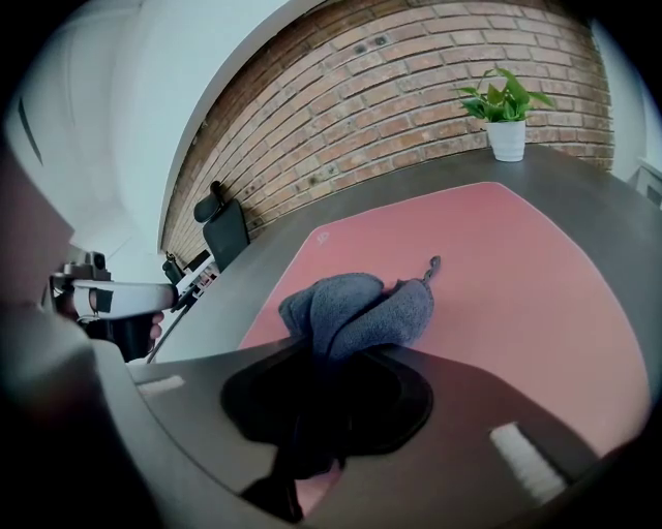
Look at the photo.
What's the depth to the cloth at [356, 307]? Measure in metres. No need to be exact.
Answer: 0.09
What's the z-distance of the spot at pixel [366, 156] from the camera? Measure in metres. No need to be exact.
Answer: 0.50
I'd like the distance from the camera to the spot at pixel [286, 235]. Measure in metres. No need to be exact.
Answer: 0.48
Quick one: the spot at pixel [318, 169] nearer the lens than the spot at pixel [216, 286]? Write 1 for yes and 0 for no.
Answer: 0
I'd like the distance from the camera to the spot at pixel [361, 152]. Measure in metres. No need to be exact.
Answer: 0.49
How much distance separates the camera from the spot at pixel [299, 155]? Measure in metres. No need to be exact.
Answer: 0.57
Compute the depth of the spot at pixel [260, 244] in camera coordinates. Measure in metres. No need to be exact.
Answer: 0.55
